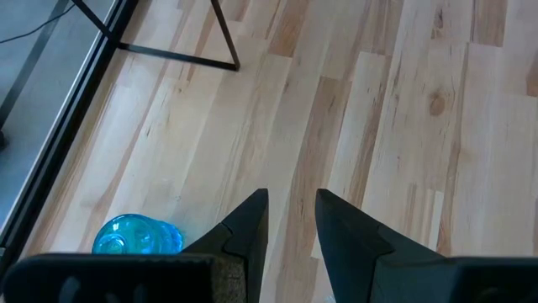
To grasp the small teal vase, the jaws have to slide left.
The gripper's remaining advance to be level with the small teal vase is 5 in.
